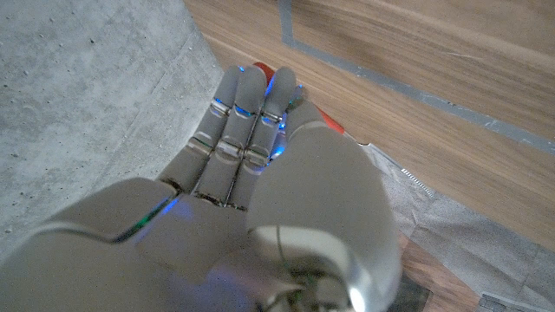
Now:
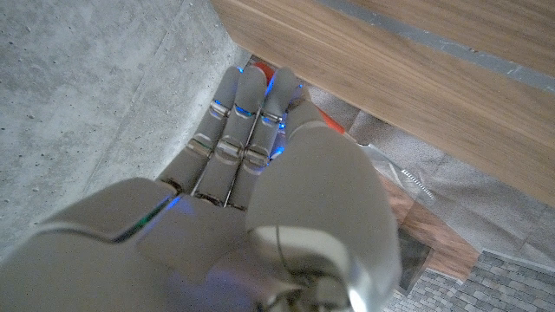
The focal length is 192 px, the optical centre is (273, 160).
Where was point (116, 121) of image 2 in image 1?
[106, 157]
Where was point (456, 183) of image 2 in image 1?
[449, 221]
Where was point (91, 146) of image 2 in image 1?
[76, 183]
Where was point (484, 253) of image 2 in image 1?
[484, 297]
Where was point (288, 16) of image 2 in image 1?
[280, 63]
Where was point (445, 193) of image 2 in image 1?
[439, 231]
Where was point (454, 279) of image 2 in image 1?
out of view
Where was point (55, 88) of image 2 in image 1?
[45, 127]
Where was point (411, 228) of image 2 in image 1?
[408, 268]
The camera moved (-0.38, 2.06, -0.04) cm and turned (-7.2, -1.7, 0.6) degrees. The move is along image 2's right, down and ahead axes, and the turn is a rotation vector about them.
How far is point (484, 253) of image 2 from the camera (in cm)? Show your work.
Match in image 1: (484, 297)
Lens distortion: small, but non-square pixels can throw off triangulation
Depth by eye ≈ 43.3 cm
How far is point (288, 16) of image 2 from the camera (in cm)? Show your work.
Match in image 1: (280, 63)
Lens distortion: small, but non-square pixels can throw off triangulation
Depth by eye ≈ 33.1 cm
